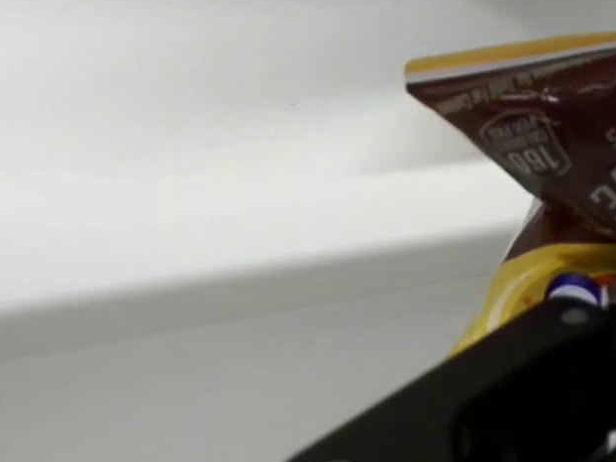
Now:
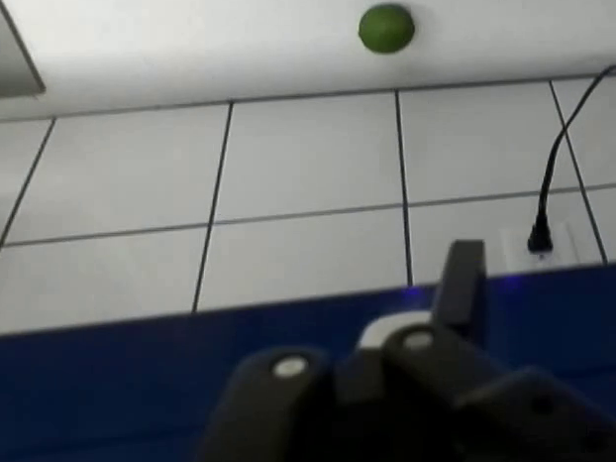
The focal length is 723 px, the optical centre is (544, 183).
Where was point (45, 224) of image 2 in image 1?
out of view
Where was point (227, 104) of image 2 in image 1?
out of view
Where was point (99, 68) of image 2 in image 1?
out of view
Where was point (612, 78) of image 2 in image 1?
out of view
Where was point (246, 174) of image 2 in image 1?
out of view
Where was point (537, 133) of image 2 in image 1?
out of view
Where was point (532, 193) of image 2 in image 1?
out of view
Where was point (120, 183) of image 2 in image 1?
out of view
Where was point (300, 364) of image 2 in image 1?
on the gripper
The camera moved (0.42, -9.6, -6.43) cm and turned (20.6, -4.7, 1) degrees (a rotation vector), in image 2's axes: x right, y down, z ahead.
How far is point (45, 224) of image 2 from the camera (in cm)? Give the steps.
Match in image 1: out of view, so can't triangulate
Depth by eye ≈ 74.9 cm
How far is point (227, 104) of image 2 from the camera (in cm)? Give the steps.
Match in image 1: out of view, so can't triangulate
Depth by eye ≈ 89.4 cm
